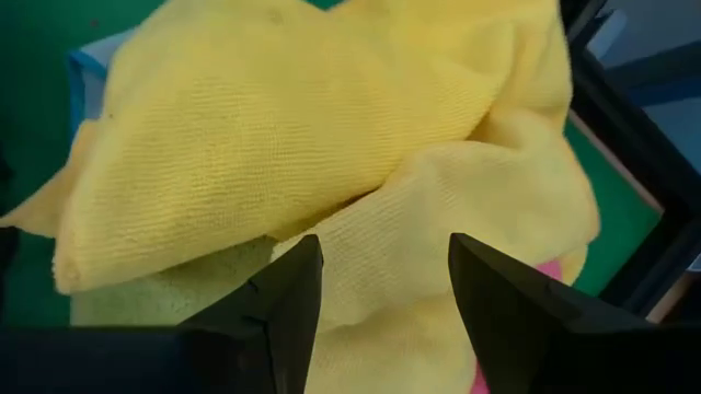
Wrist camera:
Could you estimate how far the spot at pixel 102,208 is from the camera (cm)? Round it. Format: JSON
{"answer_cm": 10}
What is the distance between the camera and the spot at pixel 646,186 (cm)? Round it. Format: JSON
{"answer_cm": 24}
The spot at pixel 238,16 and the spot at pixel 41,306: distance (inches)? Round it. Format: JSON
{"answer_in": 7}
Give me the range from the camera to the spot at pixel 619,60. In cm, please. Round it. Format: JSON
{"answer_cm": 22}
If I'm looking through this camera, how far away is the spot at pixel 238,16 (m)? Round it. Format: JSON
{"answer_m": 0.13}
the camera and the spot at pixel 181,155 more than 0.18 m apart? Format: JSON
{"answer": false}
